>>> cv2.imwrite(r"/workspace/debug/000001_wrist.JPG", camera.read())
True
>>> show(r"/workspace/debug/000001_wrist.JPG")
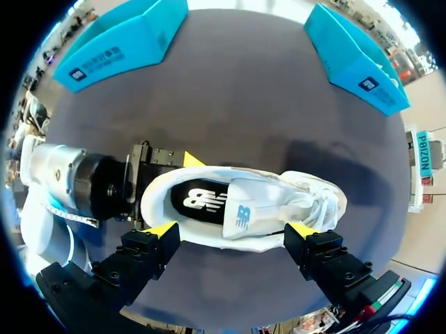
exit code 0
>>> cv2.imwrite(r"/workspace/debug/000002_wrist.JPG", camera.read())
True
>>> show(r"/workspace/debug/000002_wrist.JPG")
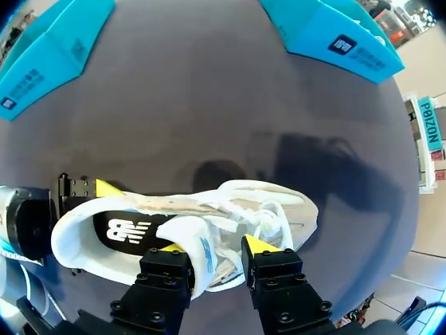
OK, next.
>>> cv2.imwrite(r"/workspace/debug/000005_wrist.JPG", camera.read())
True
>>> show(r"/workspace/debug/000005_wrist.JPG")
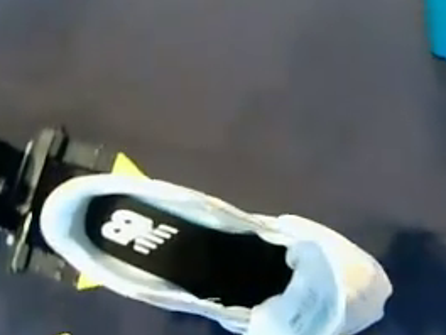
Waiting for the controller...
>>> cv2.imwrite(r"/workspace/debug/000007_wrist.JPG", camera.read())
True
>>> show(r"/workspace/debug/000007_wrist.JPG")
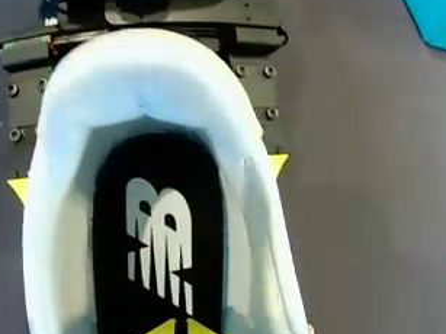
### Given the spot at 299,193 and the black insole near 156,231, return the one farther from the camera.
The spot at 299,193.

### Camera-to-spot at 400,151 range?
8.2 inches.

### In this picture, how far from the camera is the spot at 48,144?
2.6 inches.

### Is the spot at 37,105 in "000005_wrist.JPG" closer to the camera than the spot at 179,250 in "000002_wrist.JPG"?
No.

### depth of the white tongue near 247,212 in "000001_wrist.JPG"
5.6 inches.

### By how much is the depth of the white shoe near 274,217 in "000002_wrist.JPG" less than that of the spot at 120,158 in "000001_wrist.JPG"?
3.4 inches.

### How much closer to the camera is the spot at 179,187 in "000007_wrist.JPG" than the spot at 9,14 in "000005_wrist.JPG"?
9.6 inches.

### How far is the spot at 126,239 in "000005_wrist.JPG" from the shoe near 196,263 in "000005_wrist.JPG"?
2.5 inches.

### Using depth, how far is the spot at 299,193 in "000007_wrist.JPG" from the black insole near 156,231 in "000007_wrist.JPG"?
3.8 inches.

